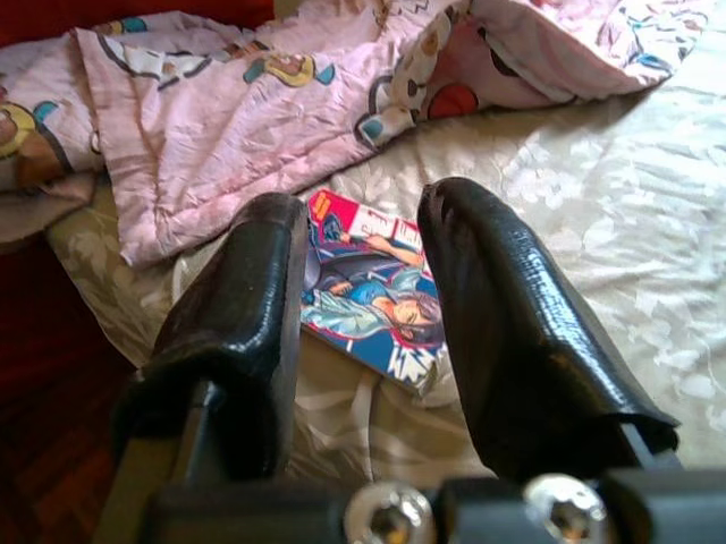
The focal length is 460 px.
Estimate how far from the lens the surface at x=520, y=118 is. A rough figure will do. about 23 inches
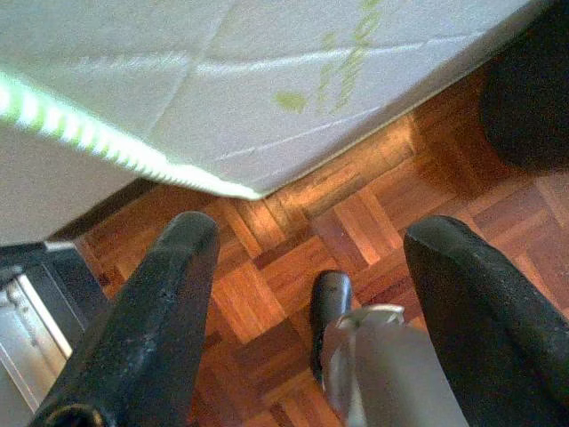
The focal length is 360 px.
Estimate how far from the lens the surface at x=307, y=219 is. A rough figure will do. about 26 inches
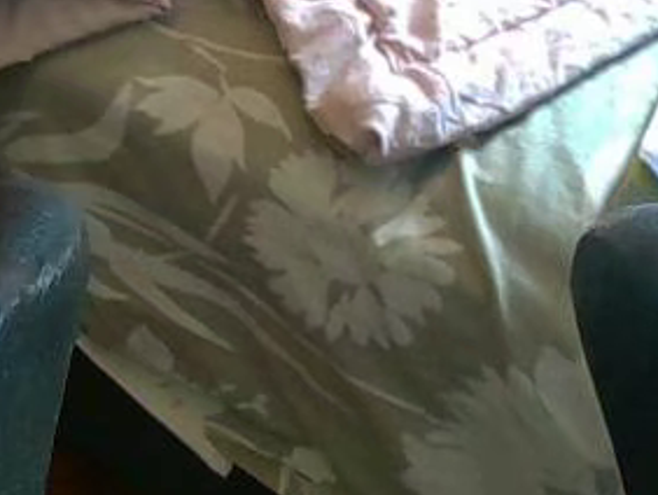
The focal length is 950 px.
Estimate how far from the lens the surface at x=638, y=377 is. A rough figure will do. about 4 inches
